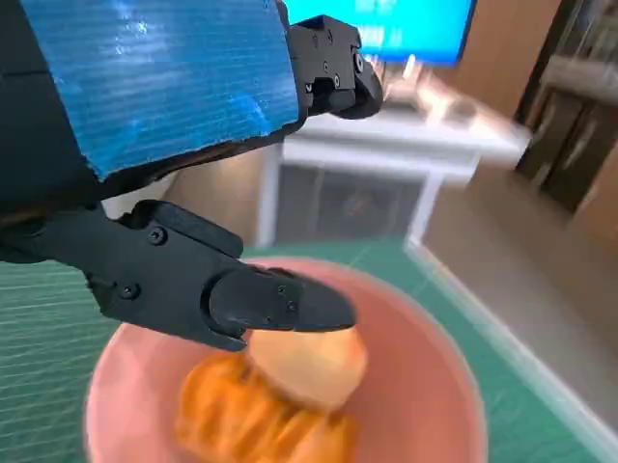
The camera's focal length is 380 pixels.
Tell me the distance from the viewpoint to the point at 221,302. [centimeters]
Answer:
approx. 9.2cm
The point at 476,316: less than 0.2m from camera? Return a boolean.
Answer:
false
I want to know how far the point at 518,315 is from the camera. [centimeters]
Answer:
approx. 159.2cm
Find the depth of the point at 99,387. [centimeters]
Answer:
approx. 17.1cm
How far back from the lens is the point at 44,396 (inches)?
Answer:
approx. 10.1in
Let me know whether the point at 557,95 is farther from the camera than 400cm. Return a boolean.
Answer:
false
